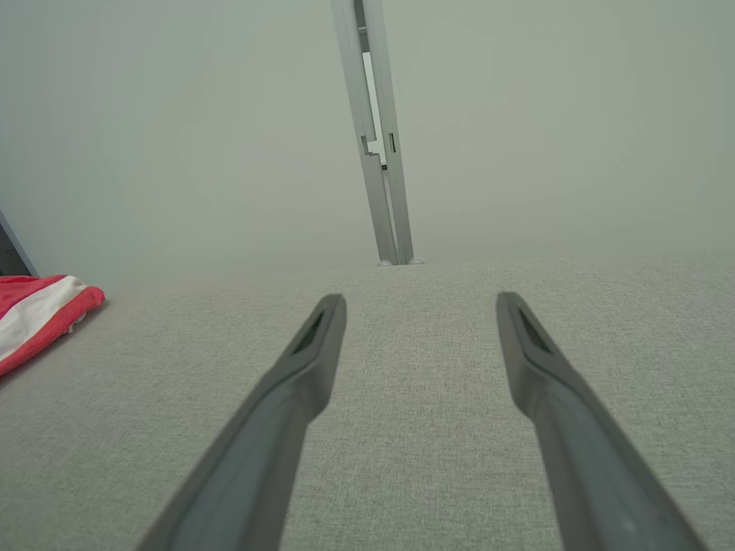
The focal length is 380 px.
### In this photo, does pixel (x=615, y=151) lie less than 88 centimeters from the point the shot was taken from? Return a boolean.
true

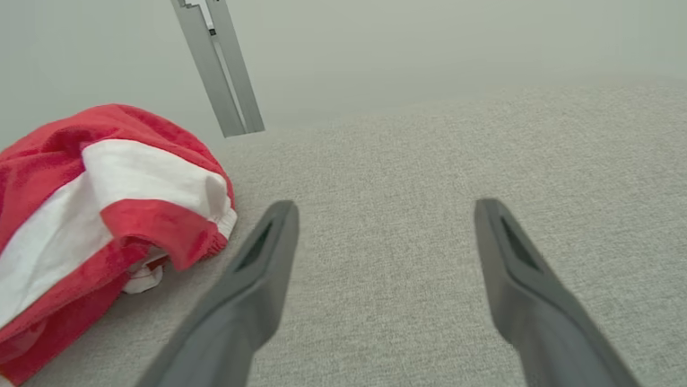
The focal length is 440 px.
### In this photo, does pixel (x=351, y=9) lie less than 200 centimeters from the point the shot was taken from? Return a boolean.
true

